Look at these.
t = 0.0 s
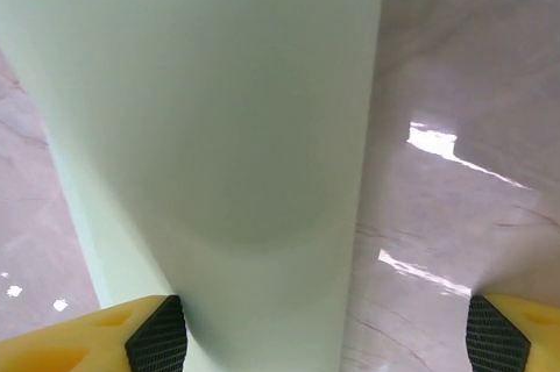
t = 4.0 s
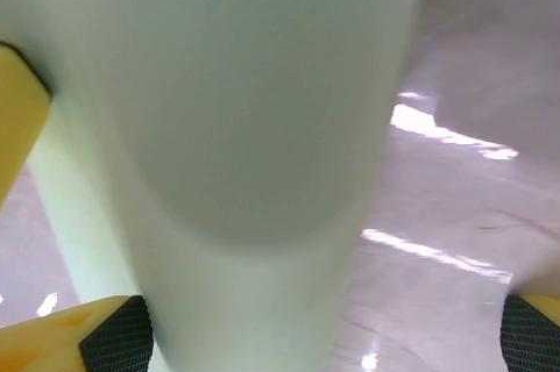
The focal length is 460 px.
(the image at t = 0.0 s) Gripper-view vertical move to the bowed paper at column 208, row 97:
Up
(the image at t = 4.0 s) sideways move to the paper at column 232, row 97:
0.017 m to the left
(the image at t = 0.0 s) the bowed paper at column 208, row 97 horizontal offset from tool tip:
0.023 m to the left
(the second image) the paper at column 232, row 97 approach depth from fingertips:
0.007 m
